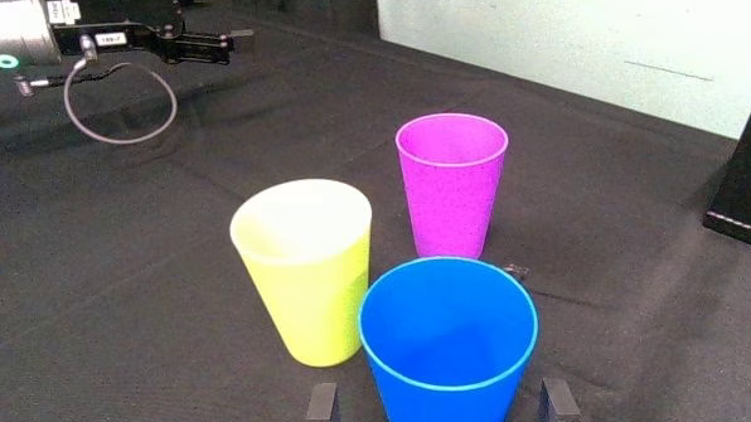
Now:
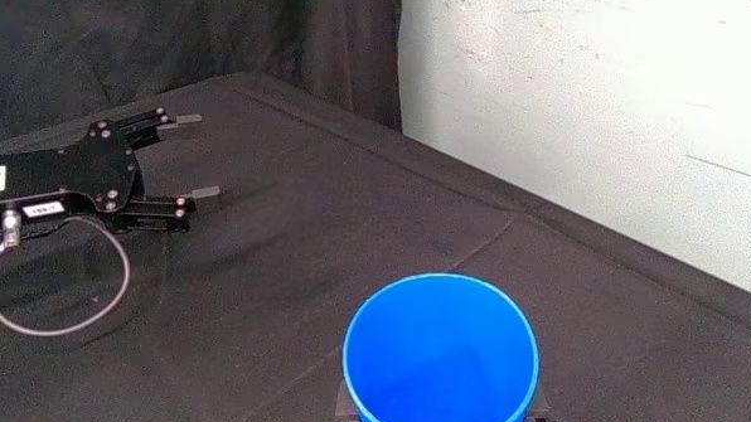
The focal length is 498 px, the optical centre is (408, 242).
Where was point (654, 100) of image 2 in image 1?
[596, 14]
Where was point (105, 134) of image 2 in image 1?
out of view
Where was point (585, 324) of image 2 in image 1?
[541, 138]
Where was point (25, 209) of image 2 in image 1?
[97, 37]
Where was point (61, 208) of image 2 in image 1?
[124, 40]
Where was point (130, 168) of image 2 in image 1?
[179, 12]
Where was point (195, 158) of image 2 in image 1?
hidden
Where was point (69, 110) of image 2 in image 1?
hidden
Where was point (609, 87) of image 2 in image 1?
[559, 7]
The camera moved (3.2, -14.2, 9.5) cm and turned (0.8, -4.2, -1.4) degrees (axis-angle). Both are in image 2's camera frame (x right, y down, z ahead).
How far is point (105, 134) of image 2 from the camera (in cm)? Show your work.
Match in image 1: out of view, so can't triangulate
Depth by eye ~ 35.3 cm
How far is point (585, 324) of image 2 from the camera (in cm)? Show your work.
Match in image 1: (541, 138)
Lens distortion: small
With the camera's turn undone = (541, 138) rotated by (-0.8, 4.2, 1.4) degrees = (583, 147)
Parallax in y = 147 - 324 = -177 px
Pixels from centre = 147 - 242 = -95 px
Depth = (focal length * move down - pixels from centre * move ahead) / parallax = (498 * (-14.2) - (-95) * 9.5) / (-177) = (-7071.6 - (-902.5)) / (-177) = -6169.1 / (-177) = 34.9 cm
